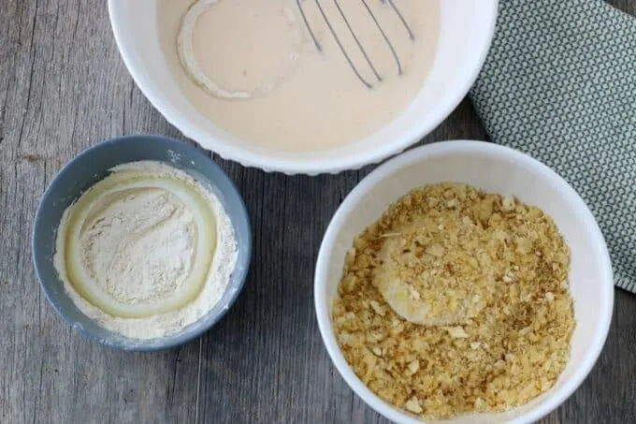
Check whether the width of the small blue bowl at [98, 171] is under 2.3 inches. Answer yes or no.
No
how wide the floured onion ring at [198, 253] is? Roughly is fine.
4 inches
